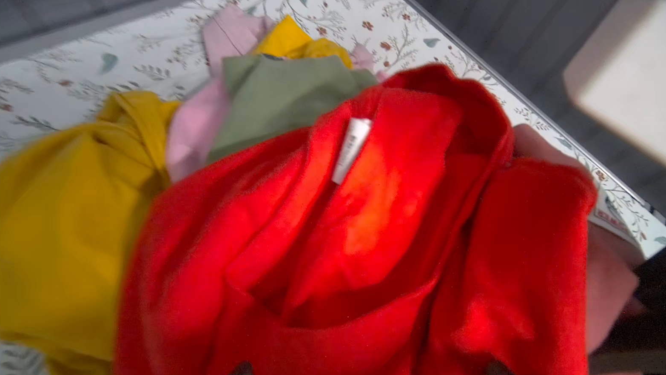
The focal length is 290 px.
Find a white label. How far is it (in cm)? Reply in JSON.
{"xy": [351, 148], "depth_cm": 12.3}
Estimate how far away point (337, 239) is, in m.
0.110
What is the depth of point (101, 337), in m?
0.139
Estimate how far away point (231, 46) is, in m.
0.308
